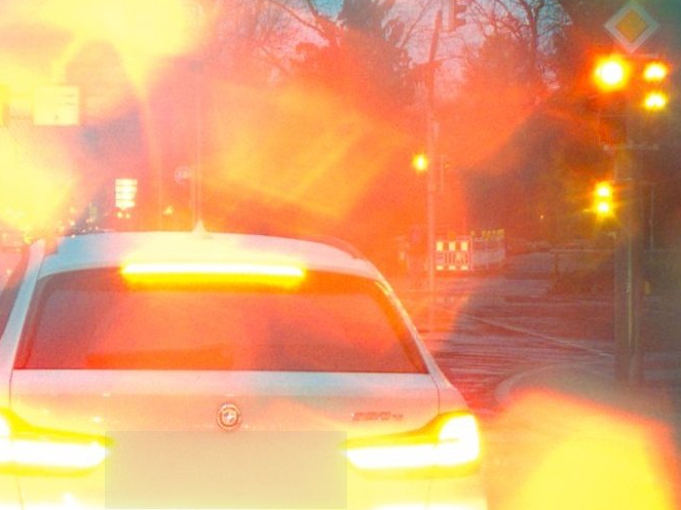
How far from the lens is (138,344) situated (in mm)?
4858

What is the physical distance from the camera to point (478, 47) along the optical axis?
17040 millimetres

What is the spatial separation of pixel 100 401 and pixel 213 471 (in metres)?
0.38

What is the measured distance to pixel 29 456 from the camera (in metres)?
4.82

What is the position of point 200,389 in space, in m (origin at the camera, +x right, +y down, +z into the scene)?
(-0.41, 0.38, 4.87)

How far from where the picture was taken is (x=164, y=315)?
193 inches

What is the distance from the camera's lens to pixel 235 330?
16.1 ft

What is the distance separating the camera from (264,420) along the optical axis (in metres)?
4.88

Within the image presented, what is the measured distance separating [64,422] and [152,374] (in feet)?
0.97

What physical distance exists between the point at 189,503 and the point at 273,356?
48 centimetres

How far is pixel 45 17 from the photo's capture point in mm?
67856

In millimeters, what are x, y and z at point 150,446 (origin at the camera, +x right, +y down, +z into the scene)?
(-560, 540, 4869)

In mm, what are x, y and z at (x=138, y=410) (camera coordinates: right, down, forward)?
(-590, 438, 4839)

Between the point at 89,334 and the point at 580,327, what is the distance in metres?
1.46

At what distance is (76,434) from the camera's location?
4782 mm

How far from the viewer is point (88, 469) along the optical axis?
4.80 meters

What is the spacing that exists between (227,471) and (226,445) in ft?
0.26

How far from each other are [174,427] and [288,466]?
351mm
